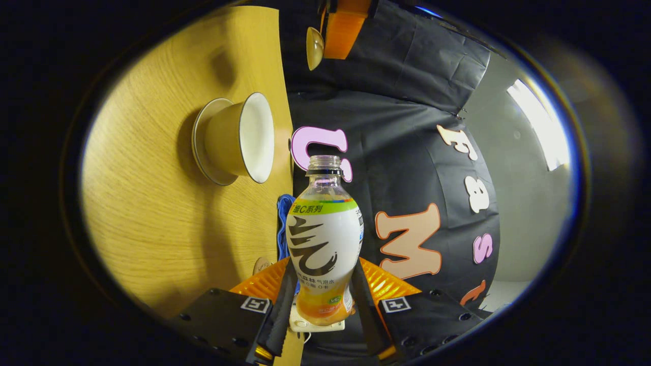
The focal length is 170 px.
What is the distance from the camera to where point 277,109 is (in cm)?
49.3

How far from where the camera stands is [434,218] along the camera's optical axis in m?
0.616

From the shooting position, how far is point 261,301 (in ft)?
0.201

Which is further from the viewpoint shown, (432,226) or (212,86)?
(432,226)

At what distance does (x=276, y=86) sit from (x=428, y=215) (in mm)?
854

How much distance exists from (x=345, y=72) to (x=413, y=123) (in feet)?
1.663

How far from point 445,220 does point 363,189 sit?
446 mm

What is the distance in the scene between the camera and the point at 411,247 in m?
0.580

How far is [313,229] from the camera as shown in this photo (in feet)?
0.339

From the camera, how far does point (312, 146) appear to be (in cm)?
71.9

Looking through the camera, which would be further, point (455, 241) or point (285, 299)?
point (455, 241)

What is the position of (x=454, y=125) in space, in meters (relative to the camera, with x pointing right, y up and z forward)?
(0.906, 0.498, 0.810)

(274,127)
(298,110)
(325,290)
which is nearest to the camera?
(325,290)

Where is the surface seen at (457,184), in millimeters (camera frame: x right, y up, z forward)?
(704, 14, 667)

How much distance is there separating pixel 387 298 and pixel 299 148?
2.184ft

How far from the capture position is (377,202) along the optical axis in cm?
64.6

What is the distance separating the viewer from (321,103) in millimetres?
760

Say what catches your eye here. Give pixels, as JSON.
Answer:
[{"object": "table", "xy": [152, 213]}, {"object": "lid", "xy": [314, 48]}]
